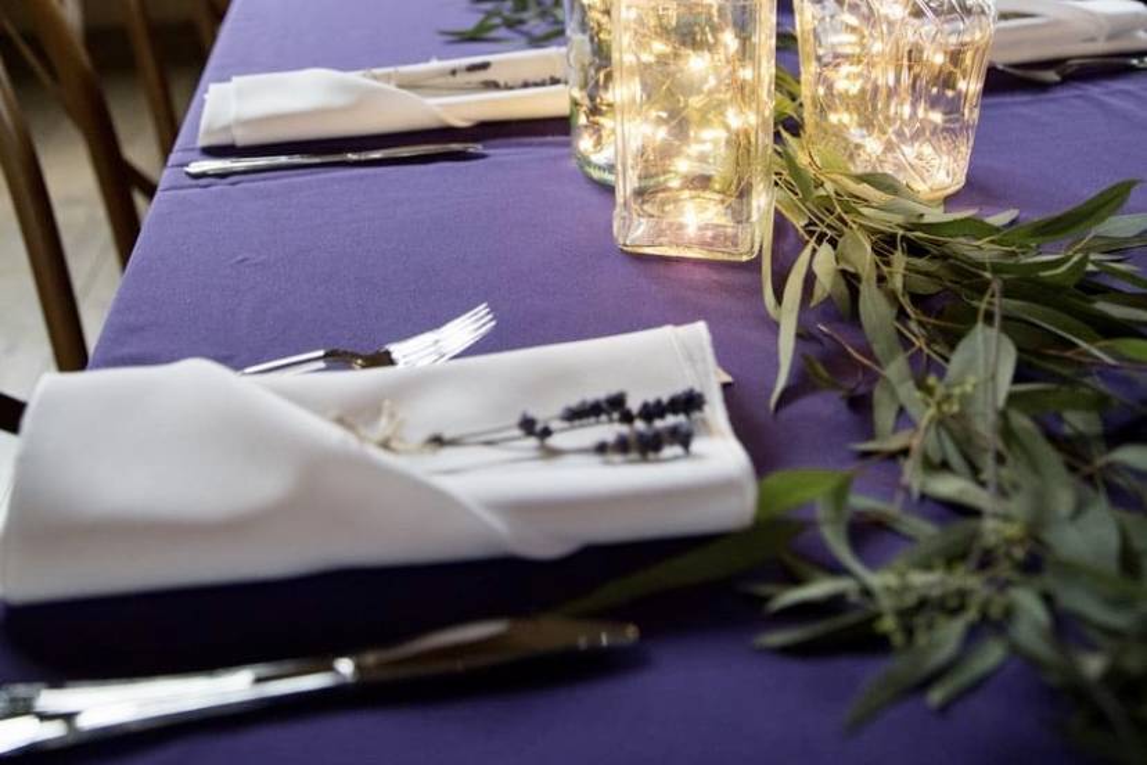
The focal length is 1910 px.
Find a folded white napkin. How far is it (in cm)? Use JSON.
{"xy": [385, 97], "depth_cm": 115.2}
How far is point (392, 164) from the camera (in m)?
1.125
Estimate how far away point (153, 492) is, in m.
0.785
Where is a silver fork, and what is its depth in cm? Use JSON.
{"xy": [392, 351], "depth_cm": 92.2}
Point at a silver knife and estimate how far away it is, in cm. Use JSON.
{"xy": [319, 160], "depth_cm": 112.0}
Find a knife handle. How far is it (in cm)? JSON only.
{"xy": [256, 164], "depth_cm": 111.7}
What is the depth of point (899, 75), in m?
1.030
